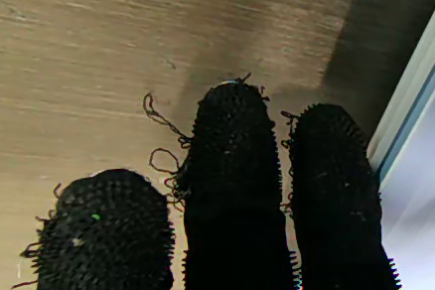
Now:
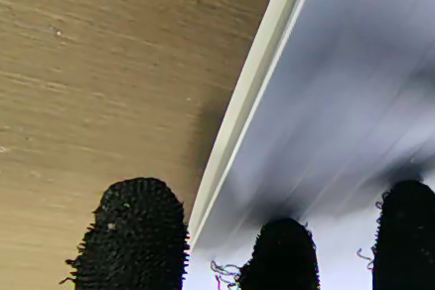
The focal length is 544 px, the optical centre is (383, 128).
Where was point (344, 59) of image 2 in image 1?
out of view
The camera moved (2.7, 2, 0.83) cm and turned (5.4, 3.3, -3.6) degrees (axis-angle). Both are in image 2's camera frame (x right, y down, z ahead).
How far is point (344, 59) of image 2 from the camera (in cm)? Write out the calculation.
Same point in image 1: out of view, so can't triangulate
Estimated depth ≈ 10.9 cm
